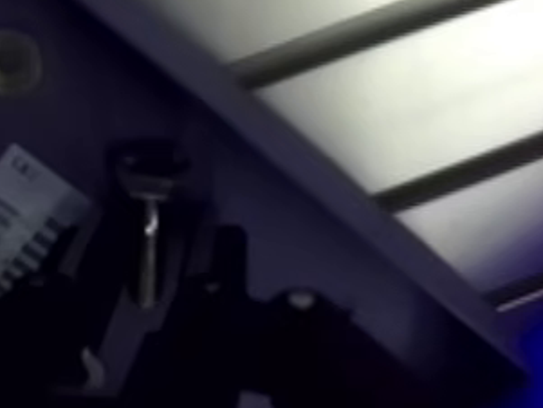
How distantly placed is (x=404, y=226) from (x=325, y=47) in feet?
0.188

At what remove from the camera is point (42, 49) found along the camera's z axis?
0.158 metres

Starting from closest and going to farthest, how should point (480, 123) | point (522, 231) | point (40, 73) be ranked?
point (40, 73), point (480, 123), point (522, 231)

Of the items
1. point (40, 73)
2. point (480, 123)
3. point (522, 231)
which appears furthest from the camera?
point (522, 231)

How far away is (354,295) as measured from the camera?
0.663ft

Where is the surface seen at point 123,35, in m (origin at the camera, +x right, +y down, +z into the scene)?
(-0.029, -0.033, 0.132)

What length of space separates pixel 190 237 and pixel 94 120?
0.041 m

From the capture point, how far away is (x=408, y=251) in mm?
179

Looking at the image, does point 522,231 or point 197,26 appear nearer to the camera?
point 197,26

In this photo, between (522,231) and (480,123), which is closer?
(480,123)

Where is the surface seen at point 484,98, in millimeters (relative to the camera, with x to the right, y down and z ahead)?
(57, -28, 178)

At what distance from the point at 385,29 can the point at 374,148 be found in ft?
0.106

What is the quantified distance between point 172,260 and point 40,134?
4.9cm

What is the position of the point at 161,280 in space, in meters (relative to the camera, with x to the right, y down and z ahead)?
(-0.030, 0.021, 0.186)

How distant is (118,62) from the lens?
0.528ft

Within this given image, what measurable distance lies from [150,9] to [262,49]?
0.096 feet

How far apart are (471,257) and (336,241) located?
44mm

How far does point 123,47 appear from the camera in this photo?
159mm

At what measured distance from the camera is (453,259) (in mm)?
205

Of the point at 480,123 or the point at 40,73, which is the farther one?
the point at 480,123

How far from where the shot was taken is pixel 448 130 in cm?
18.2

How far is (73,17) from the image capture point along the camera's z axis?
0.508 ft

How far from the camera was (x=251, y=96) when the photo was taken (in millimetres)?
169
